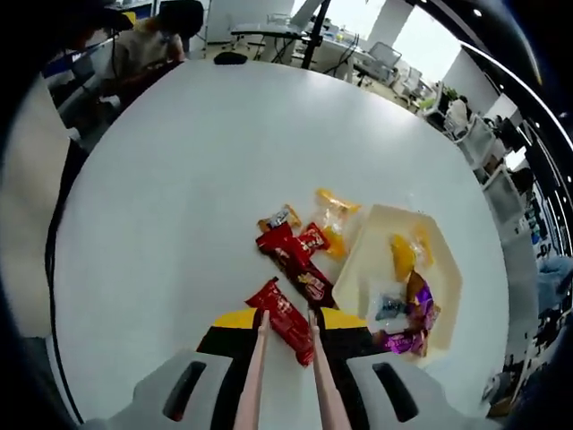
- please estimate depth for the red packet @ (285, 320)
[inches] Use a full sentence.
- The red packet @ (285, 320) is at a depth of 5.8 inches.
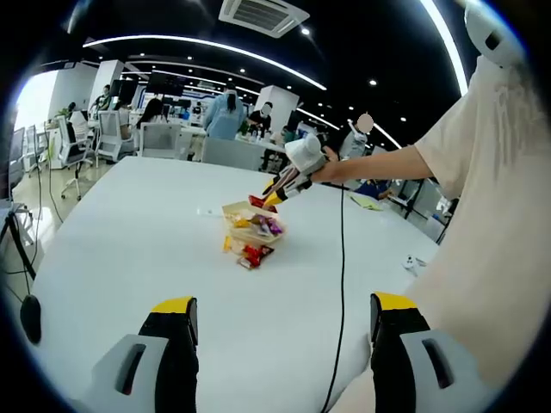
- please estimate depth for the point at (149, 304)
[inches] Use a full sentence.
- The point at (149, 304) is at a depth of 8.8 inches.
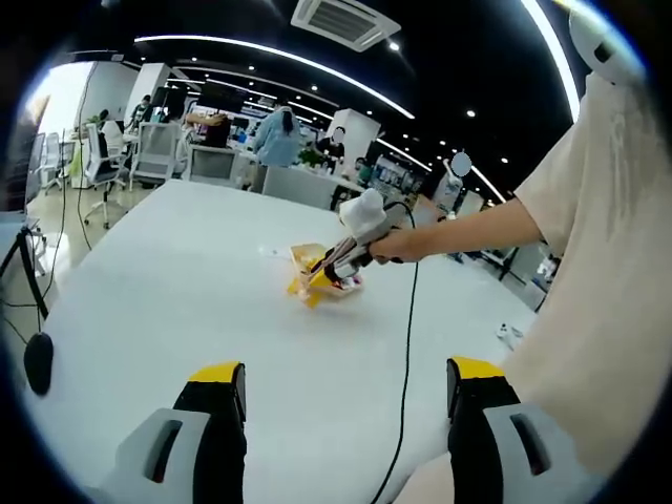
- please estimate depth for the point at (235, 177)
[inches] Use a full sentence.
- The point at (235, 177) is at a depth of 67.8 inches.
